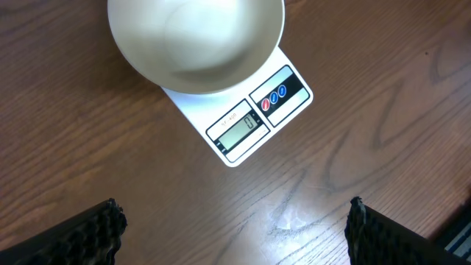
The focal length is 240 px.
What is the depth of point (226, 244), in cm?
31.9
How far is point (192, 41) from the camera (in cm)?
28.4
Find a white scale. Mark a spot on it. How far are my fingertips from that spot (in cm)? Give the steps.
Where the fingertips would meet: pixel (235, 217), depth ≈ 9.5 cm
White scale: pixel (238, 116), depth ≈ 30.9 cm
Ahead = object depth - fingertip depth = 30.9 - 9.5 = 21.4 cm
Right of the fingertips ≈ 0.1 cm
Down from the fingertips ≈ -5.4 cm
Distance = √(ahead² + right² + down²) = √(21.4² + 0.1² + (-5.4)²) = 22.1 cm
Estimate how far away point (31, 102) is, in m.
0.304
